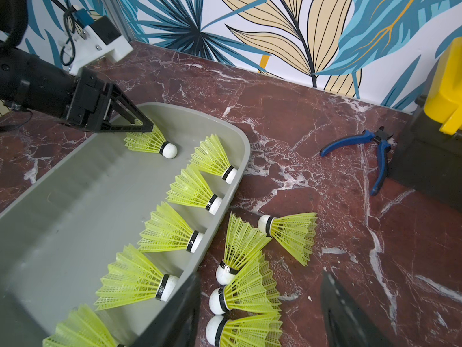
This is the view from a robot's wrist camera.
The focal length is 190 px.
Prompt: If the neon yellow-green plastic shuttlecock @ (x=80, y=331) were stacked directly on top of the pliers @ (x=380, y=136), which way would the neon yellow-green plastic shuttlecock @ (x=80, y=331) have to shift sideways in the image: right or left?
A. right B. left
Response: A

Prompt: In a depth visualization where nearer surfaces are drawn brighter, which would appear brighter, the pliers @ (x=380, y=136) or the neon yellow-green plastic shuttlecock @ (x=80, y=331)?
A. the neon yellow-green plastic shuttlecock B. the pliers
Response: A

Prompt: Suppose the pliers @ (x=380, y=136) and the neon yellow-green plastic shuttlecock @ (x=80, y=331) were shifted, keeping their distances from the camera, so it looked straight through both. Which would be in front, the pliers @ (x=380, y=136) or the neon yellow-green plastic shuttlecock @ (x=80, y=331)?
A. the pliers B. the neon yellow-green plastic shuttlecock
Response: B

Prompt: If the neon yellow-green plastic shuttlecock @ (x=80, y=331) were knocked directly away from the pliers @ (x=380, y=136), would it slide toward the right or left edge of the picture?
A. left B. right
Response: A

